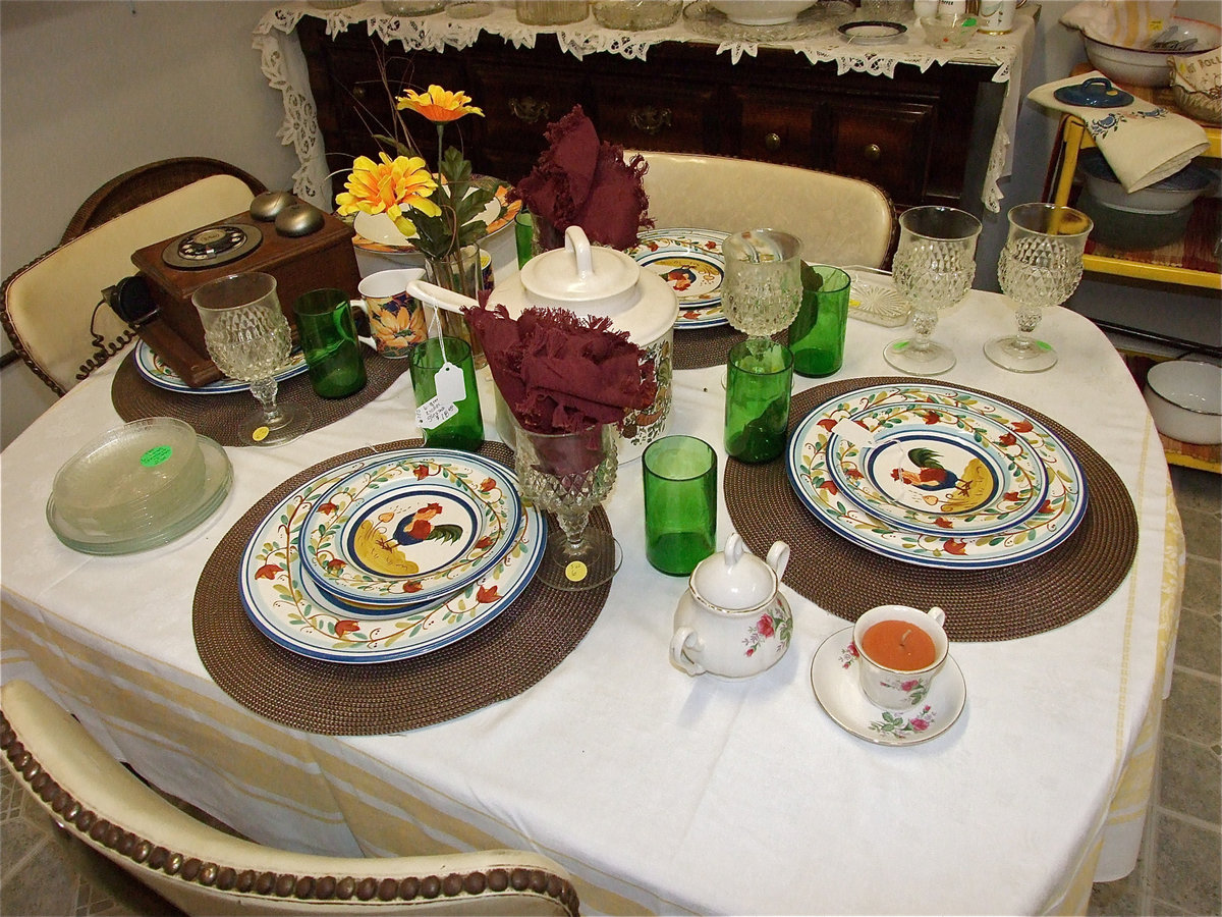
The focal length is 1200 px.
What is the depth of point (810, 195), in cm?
176.8
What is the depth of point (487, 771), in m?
0.993
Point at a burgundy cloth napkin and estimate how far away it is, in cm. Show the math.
Location: (563, 367)
Edge pixels: (463, 313), (654, 396)
Apparent span = √((654 − 463)² + (396 − 313)²) = 208 px
Real span ≈ 17.9 cm
Distance from the camera = focal length × real span ÷ apparent span = 1200 × 17.9 ÷ 208 = 103.3 cm
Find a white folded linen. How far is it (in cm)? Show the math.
Location: (1132, 135)
Edge pixels: (1033, 90), (1190, 160)
Apparent span = √((1190 − 1033)² + (160 − 90)²) = 172 px
Real span ≈ 28.0 cm
Distance from the camera = focal length × real span ÷ apparent span = 1200 × 28.0 ÷ 172 = 195.3 cm
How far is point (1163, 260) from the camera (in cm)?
210.2
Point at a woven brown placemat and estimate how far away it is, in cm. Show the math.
Location: (390, 681)
Edge pixels: (196, 644), (573, 644)
Apparent span = 573 − 196 = 377 px
Real span ≈ 33.9 cm
Distance from the camera = focal length × real span ÷ apparent span = 1200 × 33.9 ÷ 377 = 107.9 cm
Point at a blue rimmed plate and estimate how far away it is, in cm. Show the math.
Location: (952, 542)
Edge pixels: (786, 456), (1084, 507)
Apparent span = √((1084 − 786)² + (507 − 456)²) = 302 px
Real span ≈ 29.6 cm
Distance from the camera = focal length × real span ÷ apparent span = 1200 × 29.6 ÷ 302 = 117.6 cm
